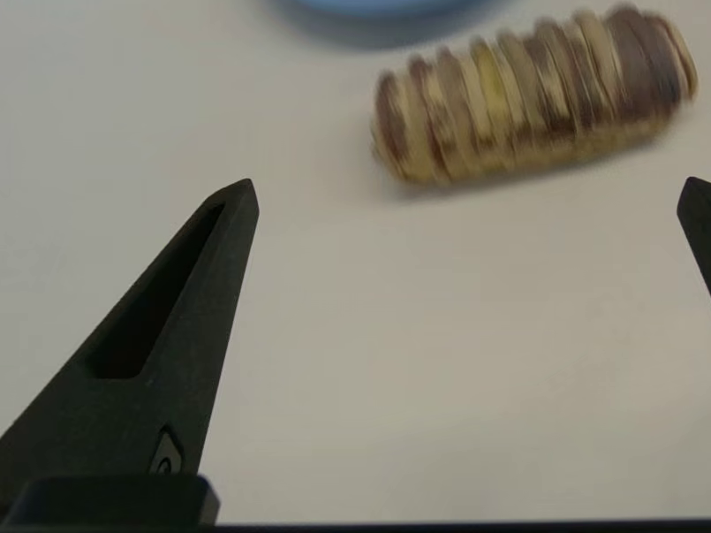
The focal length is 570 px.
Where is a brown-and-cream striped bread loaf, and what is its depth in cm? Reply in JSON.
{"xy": [533, 92], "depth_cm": 24.9}
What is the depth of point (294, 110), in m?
0.315
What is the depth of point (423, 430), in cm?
22.7
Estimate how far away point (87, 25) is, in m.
0.378
